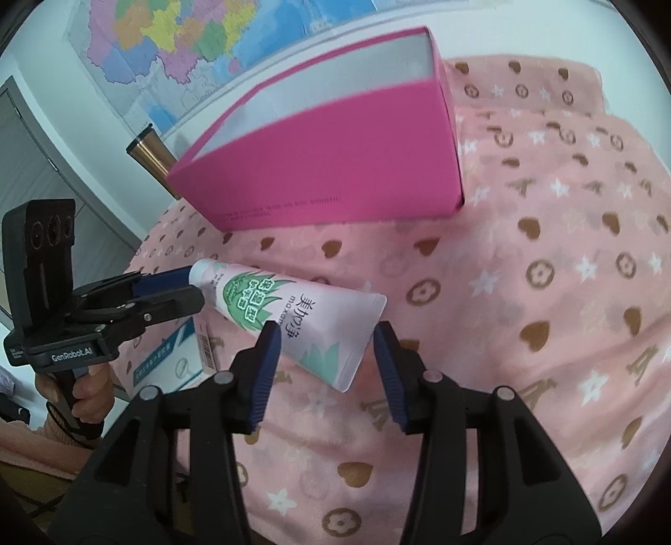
Operator: How far away does the spot at (x=249, y=289) sit from the point where this was shot?
a. 0.147 m b. 0.260 m
Robot: a
Operator: Estimate the distance from the camera to the magenta box at (x=336, y=176).
a. 0.116 m b. 0.176 m
Robot: b
Operator: closest to cam between the pink patterned blanket at (x=545, y=294) and the copper tumbler at (x=151, y=155)?
a. the copper tumbler b. the pink patterned blanket
Robot: b
Operator: Find the depth of the tube at (x=294, y=319).
a. 0.088 m b. 0.127 m
Robot: b
